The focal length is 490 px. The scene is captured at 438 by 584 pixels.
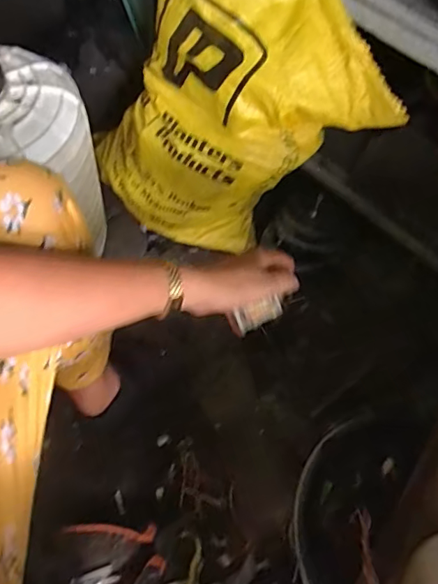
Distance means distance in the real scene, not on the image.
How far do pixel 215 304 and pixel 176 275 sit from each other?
56 mm

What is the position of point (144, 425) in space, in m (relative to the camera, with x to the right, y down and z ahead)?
(-0.119, 0.199, 0.795)

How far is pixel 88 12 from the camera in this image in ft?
2.98

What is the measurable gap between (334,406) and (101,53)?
0.87 m

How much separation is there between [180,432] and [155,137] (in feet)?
1.53

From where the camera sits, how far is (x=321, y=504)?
71.6cm

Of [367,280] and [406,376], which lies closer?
[406,376]

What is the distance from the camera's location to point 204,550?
74.0cm

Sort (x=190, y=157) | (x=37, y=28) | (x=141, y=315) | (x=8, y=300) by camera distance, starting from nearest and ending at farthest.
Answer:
(x=8, y=300) < (x=141, y=315) < (x=190, y=157) < (x=37, y=28)

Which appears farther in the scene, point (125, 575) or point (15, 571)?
point (125, 575)

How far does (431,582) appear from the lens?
0.41 m

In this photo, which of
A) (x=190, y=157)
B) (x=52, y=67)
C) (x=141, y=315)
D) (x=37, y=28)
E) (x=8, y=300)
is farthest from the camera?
(x=37, y=28)

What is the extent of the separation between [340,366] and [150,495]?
361 mm

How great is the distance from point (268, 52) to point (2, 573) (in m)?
0.61

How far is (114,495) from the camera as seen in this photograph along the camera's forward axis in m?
0.75

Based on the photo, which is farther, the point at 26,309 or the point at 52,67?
the point at 52,67

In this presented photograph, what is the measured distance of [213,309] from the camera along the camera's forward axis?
0.49 m

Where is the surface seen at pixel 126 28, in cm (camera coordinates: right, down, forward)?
(-19.9, -56.8, 98.0)

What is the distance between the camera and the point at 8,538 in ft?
1.45

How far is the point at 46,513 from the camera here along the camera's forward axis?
724mm

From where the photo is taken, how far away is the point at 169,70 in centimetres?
71.9

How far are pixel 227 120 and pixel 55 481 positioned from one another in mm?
576

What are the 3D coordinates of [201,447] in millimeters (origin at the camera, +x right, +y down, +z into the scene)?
(-31, 229, 795)
